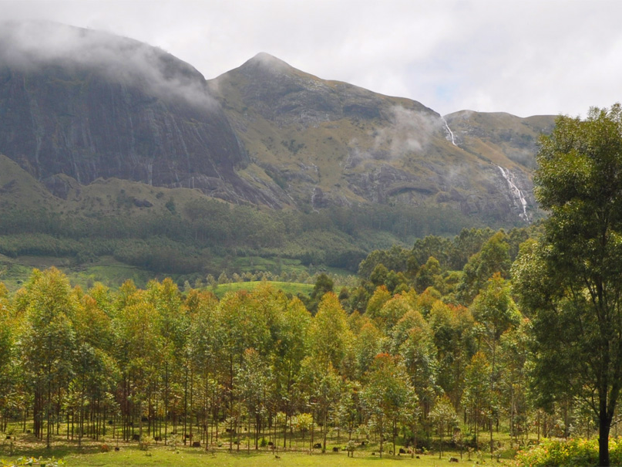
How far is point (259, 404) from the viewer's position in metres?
57.8

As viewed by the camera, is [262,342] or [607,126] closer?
[607,126]

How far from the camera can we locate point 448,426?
58445mm

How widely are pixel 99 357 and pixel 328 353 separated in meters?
23.4

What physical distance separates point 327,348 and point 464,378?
13609mm

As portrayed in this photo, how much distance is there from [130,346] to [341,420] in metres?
18.5

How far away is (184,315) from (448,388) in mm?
26057

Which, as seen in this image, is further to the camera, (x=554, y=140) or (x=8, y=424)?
(x=8, y=424)

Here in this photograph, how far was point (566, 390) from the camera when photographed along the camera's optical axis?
2520cm

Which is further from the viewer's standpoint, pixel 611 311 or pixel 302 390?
pixel 302 390

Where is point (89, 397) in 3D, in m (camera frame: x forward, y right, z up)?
(55.97, -16.87, -12.53)

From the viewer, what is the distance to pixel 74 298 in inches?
2656

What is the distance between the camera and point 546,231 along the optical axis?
79.5ft

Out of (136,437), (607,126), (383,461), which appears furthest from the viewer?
(136,437)

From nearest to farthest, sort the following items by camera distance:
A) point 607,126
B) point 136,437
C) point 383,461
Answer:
point 607,126 → point 383,461 → point 136,437

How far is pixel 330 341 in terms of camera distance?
7146cm

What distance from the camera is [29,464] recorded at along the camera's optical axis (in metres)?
11.9

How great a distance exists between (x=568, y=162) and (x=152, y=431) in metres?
53.1

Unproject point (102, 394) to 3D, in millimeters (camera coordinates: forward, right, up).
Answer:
(55554, -15763, -12279)

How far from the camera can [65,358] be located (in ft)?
178

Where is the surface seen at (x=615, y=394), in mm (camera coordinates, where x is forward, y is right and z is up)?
(24369, 10724, -5632)

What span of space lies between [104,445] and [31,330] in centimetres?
1010

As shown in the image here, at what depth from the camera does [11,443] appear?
53451mm
